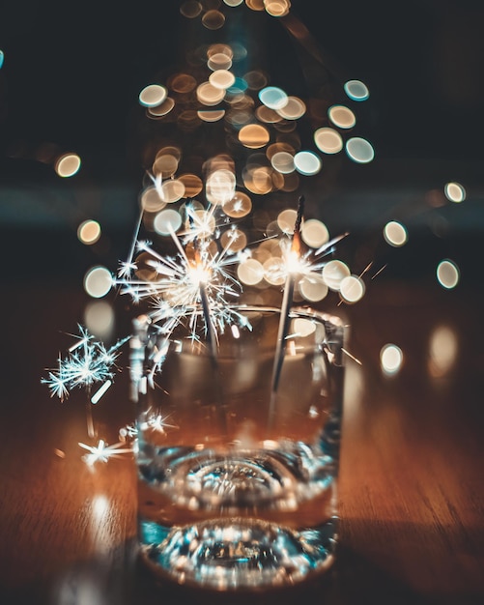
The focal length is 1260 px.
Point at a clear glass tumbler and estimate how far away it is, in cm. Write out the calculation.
Position in the image: (239, 447)
Edge pixels: (231, 589), (246, 306)
Size in pixels = √((246 - 231)² + (589 - 306)²) = 283 px
True size ≈ 10.8 cm
Distance from the camera = focal length × true size / size in pixels = 1260 × 10.8 / 283 = 48.1 cm
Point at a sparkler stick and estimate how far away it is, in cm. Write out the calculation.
Position in the image: (286, 311)
Edge pixels: (270, 427), (301, 195)
Size in pixels = √((301 - 270)² + (427 - 195)²) = 234 px
True size ≈ 8.8 cm
Distance from the camera = focal length × true size / size in pixels = 1260 × 8.8 / 234 = 47.4 cm
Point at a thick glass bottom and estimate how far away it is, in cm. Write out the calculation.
Position in the image: (238, 552)
Edge pixels: (141, 552), (332, 552)
Size in pixels = 332 - 141 = 191 px
True size ≈ 7.3 cm
Distance from the camera = focal length × true size / size in pixels = 1260 × 7.3 / 191 = 48.2 cm
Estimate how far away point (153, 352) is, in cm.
48.1
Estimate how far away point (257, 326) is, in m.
0.507
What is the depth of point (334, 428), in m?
0.484
